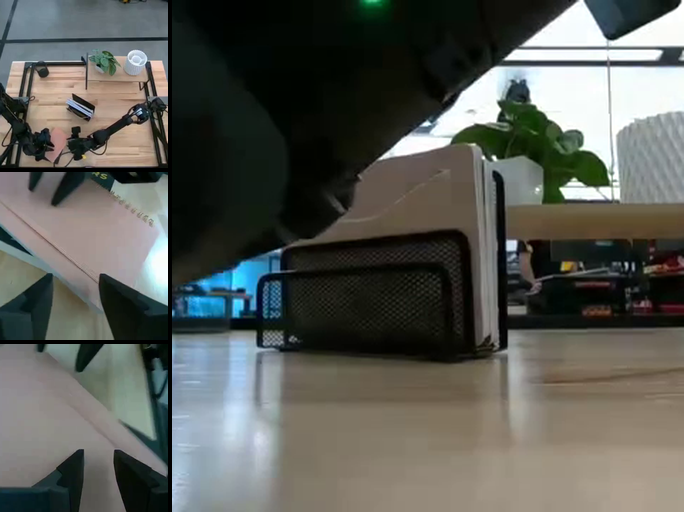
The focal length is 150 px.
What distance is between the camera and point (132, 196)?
25.5cm

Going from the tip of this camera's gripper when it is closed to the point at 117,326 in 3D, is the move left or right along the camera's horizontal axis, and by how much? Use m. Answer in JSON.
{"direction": "right", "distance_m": 0.020}

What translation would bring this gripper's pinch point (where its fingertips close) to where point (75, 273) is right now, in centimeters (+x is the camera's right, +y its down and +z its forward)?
(-0.5, -0.4, 1.8)

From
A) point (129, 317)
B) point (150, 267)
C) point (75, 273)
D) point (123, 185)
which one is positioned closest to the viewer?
point (129, 317)

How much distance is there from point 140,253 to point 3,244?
0.445 feet

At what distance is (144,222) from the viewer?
0.632 feet

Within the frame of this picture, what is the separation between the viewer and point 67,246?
13.6 cm

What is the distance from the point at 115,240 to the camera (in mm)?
160

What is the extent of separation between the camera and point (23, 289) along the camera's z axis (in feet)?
0.401

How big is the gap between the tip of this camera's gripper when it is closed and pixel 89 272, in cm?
2.4

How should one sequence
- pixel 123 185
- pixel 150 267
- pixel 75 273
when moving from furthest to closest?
pixel 123 185
pixel 150 267
pixel 75 273

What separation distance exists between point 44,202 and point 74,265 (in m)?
0.073

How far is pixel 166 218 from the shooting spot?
25.2 cm

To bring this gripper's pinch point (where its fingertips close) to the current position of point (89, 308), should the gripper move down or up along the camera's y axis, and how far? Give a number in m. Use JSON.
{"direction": "down", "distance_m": 0.027}

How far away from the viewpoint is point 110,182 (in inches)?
8.60

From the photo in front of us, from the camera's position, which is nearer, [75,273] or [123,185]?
[75,273]

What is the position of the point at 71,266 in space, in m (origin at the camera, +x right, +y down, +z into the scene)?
(-0.011, 0.009, 0.129)

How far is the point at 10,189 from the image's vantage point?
0.469 feet

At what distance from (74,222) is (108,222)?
4.0cm

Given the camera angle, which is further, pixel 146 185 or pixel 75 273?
pixel 146 185

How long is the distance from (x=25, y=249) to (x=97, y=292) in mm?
71

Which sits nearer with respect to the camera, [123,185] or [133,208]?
[133,208]

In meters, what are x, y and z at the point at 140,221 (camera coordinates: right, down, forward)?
(0.066, -0.041, 0.191)

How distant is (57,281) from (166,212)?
0.726ft

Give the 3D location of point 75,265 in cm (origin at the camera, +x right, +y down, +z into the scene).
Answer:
(-0.7, 0.8, 13.1)

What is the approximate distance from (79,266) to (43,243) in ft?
0.121

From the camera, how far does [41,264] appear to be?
0.129 metres
